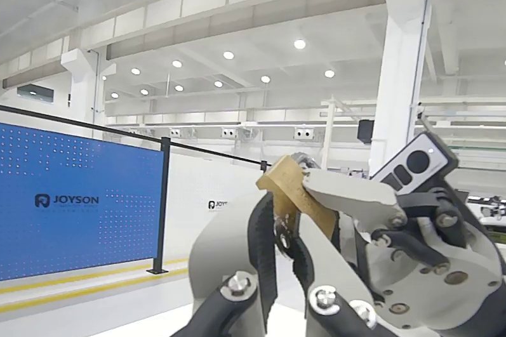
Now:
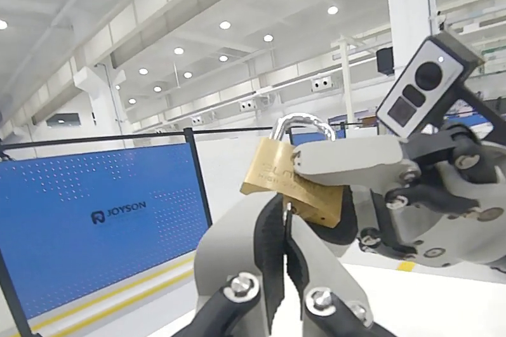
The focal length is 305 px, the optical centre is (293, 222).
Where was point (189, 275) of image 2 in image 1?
[122, 286]
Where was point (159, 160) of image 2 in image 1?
[127, 161]
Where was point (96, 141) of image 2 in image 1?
[64, 123]
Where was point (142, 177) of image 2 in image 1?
[103, 172]
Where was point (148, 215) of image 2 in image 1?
[97, 212]
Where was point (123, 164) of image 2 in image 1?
[88, 153]
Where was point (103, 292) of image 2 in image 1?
[21, 283]
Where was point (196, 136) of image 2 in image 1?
[172, 147]
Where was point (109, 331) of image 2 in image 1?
[15, 327]
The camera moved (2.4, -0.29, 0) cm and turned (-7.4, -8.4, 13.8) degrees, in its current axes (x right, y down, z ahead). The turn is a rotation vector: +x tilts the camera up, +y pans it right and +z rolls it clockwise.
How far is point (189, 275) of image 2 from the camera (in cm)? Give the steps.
Match in image 1: (122, 286)
Lens distortion: small
Corrected for the turn = (122, 286) rotated by (7.4, 8.4, -13.8) degrees = (193, 274)
Disparity in x = 193 - 189 = 4 px, too small to triangulate
Estimated depth ≈ 236.0 cm
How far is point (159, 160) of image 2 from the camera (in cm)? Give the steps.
Match in image 1: (127, 161)
Lens distortion: small
Corrected for the turn = (127, 161) rotated by (7.4, 8.4, -13.8) degrees = (164, 160)
Disparity in x = 164 - 159 = 5 px, too small to triangulate
Estimated depth ≈ 234.6 cm
